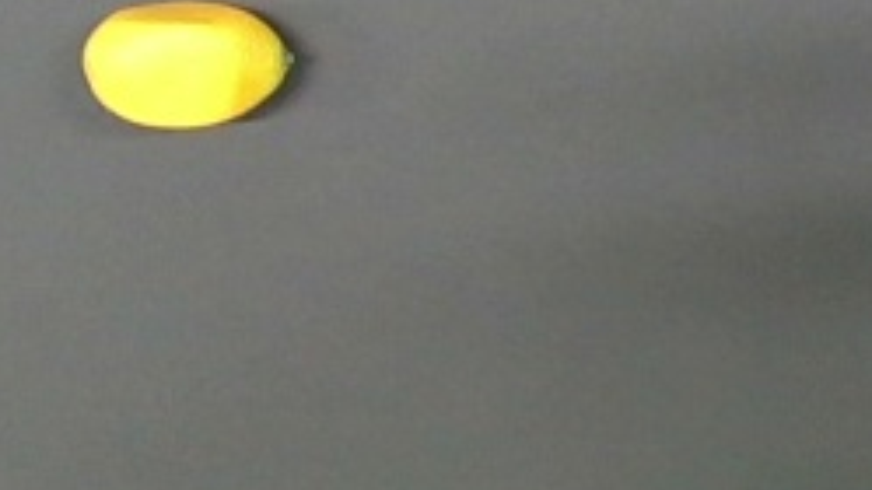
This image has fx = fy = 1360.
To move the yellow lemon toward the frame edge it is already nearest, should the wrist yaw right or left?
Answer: right
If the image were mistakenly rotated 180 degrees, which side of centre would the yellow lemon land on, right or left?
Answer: right
